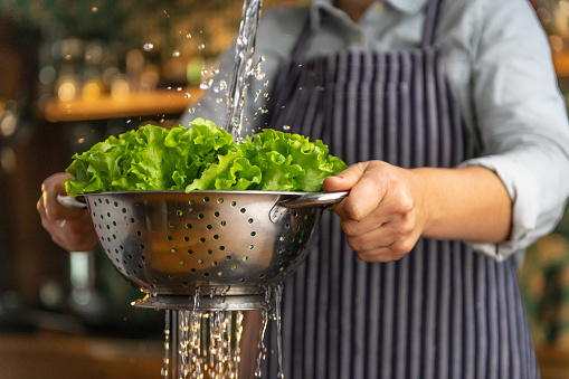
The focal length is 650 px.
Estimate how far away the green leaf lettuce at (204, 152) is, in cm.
66.8
